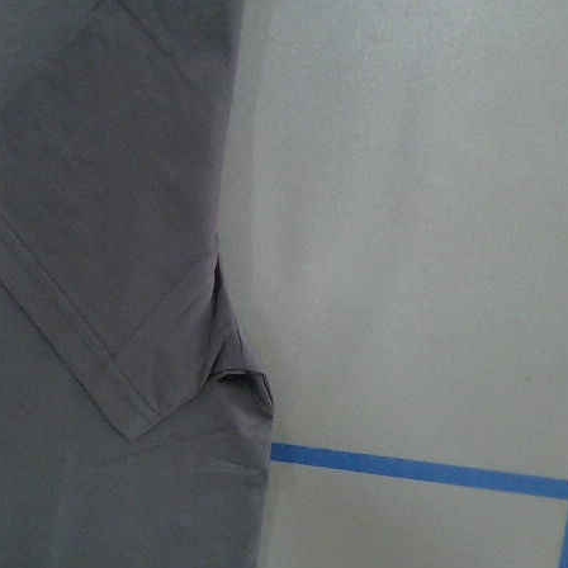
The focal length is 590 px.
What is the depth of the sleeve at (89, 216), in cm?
29.8
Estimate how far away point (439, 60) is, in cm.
27.7
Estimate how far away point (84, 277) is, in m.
0.300
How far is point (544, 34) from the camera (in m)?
0.272
